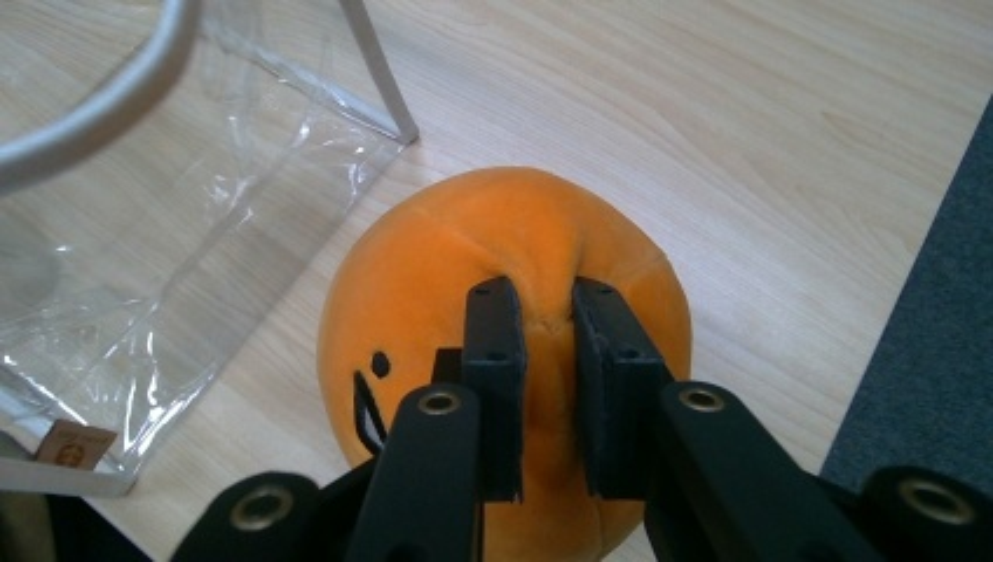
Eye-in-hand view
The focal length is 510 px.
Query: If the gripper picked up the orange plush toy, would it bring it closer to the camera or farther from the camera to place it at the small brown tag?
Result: Farther.
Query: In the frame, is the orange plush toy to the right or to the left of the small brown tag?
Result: Right.
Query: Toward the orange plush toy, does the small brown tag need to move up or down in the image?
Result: Up.
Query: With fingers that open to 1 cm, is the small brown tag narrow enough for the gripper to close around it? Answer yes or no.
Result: No.
